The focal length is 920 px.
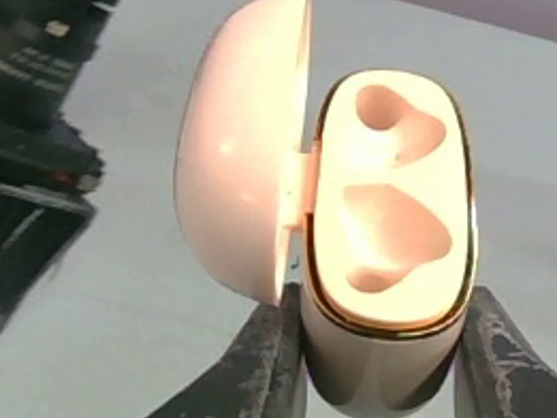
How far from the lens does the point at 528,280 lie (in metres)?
0.55

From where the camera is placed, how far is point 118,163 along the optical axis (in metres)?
0.66

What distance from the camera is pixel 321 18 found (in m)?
0.82

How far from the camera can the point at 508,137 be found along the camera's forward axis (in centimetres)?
67.3

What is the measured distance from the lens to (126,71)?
75.1cm

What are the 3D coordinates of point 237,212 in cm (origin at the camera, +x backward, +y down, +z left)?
(-11.0, 0.0, 0.4)

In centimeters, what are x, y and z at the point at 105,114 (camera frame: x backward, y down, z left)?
(-70.4, -7.1, 12.5)

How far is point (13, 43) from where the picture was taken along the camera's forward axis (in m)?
0.36

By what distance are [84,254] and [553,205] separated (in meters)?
0.31

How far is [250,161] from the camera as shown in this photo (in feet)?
0.36

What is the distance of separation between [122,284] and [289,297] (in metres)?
0.43

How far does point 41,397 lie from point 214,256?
40.8 centimetres

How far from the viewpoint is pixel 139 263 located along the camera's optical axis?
57.3 cm

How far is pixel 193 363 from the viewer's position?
511 mm

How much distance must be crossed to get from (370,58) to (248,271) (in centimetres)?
67.0

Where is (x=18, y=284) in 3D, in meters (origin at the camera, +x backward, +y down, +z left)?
(-0.415, 0.033, 0.110)

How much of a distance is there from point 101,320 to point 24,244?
142 mm
